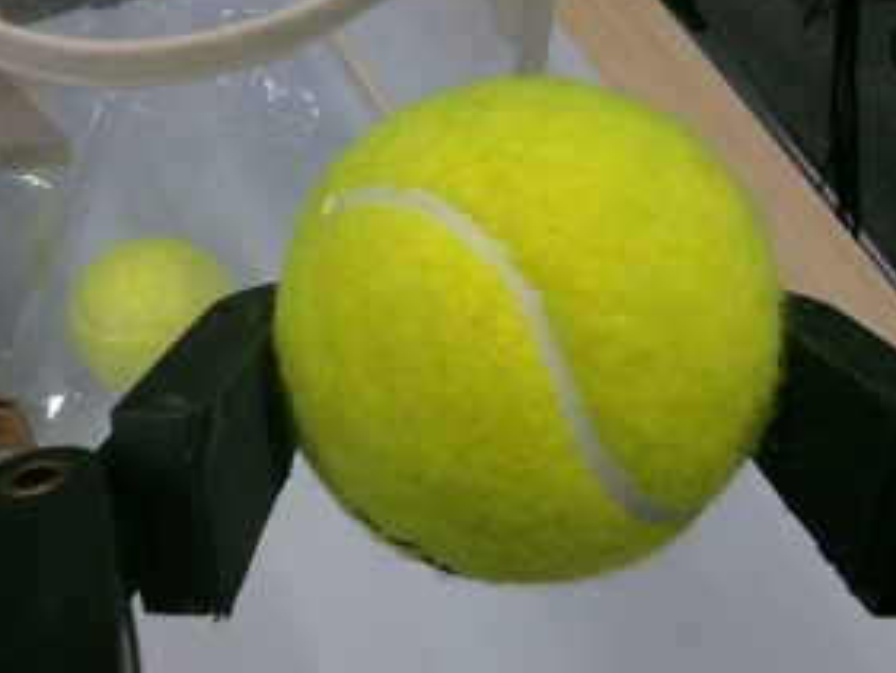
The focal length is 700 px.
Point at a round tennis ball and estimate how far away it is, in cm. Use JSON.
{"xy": [151, 282], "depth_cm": 26.8}
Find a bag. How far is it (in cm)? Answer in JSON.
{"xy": [119, 71], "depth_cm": 13.5}
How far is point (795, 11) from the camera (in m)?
1.42
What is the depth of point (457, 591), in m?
0.29
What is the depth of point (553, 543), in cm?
7.2
